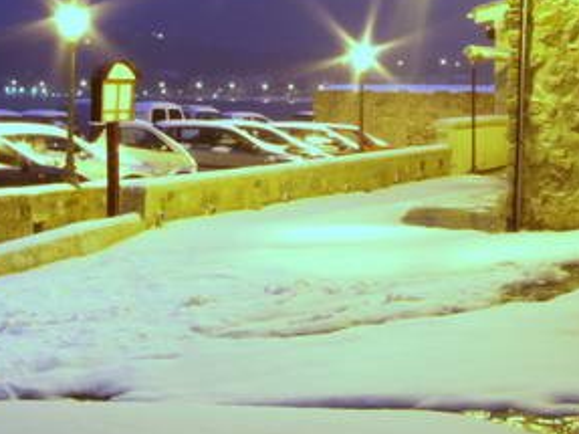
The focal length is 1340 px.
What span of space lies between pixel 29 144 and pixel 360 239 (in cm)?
796

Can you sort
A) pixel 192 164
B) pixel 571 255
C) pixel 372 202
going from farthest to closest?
pixel 192 164 > pixel 372 202 > pixel 571 255

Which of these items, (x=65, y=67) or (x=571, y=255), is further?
(x=65, y=67)

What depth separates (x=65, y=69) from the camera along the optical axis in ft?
67.4

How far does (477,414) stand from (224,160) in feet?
58.9

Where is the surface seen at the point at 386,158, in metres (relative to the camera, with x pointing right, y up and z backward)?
(1.53, 0.95, -21.86)

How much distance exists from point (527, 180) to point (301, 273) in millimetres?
2265

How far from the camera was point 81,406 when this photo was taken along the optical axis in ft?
19.4

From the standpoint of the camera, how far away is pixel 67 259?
1329 centimetres

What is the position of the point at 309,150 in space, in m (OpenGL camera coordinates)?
(0.35, 1.21, -24.41)

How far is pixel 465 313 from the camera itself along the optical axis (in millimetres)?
8754

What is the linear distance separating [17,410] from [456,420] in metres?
1.83

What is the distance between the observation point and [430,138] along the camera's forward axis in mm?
35232

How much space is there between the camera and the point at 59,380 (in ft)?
25.4

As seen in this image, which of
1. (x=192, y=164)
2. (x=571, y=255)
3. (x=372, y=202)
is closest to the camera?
(x=571, y=255)

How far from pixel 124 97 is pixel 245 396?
939 centimetres

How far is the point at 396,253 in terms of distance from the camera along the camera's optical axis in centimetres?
1202

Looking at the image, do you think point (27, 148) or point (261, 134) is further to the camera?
point (261, 134)

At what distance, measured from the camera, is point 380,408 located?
20.9ft

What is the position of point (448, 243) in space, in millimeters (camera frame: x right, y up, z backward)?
(1395, -220, -12221)

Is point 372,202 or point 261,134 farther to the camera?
point 261,134

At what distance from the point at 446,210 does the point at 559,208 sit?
3165mm

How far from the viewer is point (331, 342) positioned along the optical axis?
27.1ft
